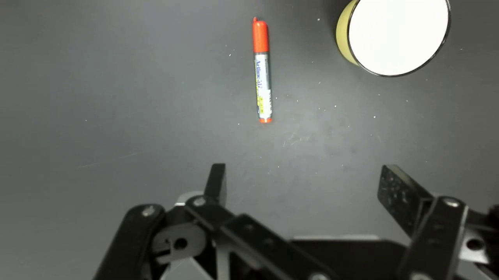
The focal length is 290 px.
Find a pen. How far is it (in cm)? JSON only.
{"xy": [262, 74], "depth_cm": 37.5}
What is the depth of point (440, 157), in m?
0.415
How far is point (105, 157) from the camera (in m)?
0.450
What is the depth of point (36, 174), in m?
0.467
